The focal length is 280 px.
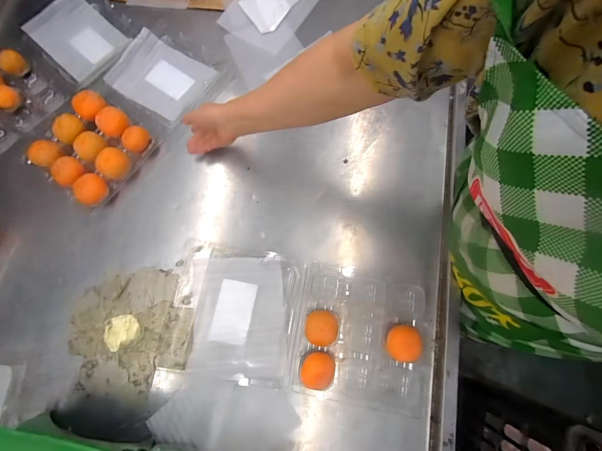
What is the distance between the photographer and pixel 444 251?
512mm

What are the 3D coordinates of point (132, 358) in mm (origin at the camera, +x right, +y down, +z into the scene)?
(-290, 230, 489)

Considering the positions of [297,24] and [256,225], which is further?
[297,24]

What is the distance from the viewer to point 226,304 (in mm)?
484

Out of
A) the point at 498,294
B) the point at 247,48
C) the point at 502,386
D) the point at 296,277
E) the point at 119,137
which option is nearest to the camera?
the point at 498,294

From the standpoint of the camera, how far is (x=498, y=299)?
37.8 cm

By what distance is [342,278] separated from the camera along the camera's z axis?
1.615 ft

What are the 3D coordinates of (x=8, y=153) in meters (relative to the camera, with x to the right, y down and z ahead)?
(-0.599, -0.147, 0.580)

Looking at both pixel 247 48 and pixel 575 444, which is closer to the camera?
pixel 575 444

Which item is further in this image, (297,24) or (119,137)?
(297,24)

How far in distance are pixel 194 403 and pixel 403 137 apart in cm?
60.3

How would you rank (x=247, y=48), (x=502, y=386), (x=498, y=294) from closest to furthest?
(x=498, y=294), (x=247, y=48), (x=502, y=386)

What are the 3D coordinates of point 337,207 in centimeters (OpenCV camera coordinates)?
(6.9, -3.4, 53.9)

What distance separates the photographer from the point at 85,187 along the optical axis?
52.6 cm

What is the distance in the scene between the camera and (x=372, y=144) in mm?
556

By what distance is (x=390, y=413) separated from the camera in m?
0.430

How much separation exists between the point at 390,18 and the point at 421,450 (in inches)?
22.33

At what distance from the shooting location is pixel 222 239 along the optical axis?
0.519m

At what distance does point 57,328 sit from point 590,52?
0.757 m

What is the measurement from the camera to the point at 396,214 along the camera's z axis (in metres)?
0.544

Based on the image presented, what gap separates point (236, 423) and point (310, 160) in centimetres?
47.2

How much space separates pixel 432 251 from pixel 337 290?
199 millimetres

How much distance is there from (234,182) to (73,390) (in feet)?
1.480
